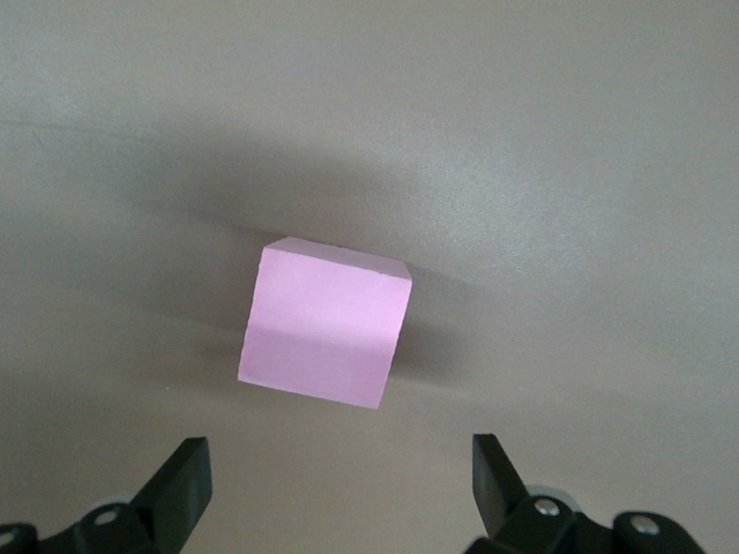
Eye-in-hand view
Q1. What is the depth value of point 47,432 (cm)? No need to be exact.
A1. The camera is separated from point 47,432 by 26 centimeters.

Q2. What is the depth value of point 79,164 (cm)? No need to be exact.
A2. The camera is separated from point 79,164 by 23 centimeters.

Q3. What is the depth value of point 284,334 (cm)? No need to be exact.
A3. The camera is separated from point 284,334 by 19 centimeters.

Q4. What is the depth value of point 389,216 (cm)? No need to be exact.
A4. The camera is separated from point 389,216 by 24 centimeters.

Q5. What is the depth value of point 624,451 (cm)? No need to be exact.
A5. The camera is separated from point 624,451 by 26 centimeters.

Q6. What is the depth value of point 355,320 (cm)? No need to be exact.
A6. The camera is separated from point 355,320 by 19 centimeters.

